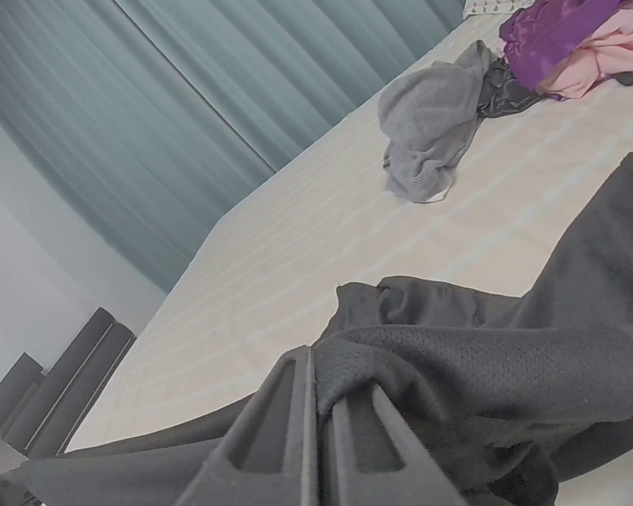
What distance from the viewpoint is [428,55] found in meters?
0.98

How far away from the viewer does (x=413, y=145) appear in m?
0.40

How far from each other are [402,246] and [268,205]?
0.75 m

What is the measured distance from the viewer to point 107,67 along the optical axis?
1.47 metres

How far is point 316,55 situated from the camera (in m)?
1.35

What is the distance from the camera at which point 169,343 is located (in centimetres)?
76.1

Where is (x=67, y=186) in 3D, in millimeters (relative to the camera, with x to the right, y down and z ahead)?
(-1990, -441, 2077)

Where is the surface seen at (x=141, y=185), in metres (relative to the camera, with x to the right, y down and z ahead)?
(-1.218, -0.431, 1.978)

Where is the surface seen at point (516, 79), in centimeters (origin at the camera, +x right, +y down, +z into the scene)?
(29.4, -23.6, 36.4)

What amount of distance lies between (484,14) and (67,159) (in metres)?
2.71

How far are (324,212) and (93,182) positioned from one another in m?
2.21

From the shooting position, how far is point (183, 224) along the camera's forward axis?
7.011ft

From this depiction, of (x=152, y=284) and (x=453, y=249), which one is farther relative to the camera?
(x=152, y=284)

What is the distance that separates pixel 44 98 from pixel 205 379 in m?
2.44

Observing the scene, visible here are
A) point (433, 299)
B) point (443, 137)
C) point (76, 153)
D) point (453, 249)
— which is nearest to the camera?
point (433, 299)

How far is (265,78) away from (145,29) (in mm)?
767

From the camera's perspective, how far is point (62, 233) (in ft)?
6.85

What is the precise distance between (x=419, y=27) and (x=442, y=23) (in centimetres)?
12.7

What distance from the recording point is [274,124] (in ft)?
5.27

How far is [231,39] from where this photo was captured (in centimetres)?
133.8

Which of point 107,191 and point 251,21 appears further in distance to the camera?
point 107,191

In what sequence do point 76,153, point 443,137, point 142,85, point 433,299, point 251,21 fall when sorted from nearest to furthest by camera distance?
1. point 433,299
2. point 443,137
3. point 251,21
4. point 142,85
5. point 76,153

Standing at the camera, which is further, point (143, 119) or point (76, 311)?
point (76, 311)
